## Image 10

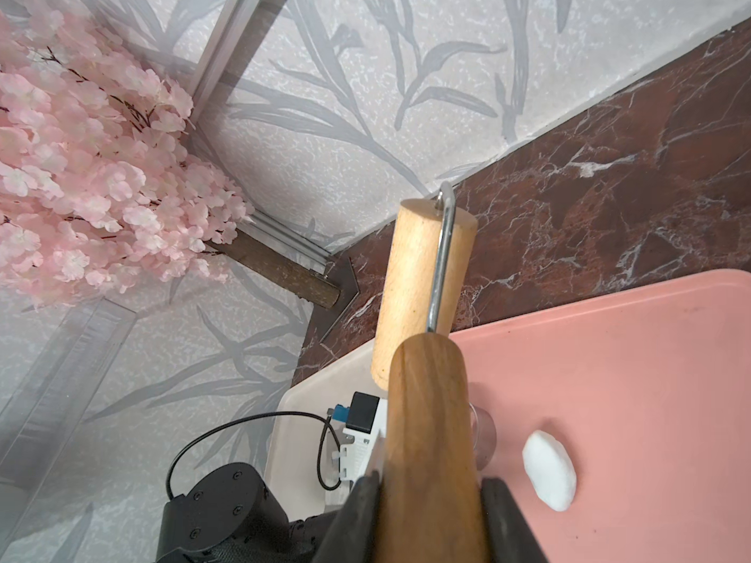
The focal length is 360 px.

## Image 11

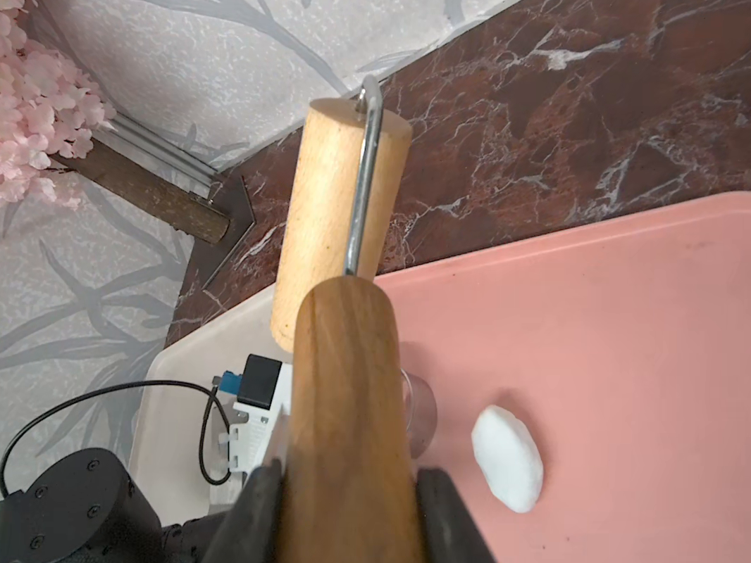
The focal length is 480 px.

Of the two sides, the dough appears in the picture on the right.
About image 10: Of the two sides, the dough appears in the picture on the right.
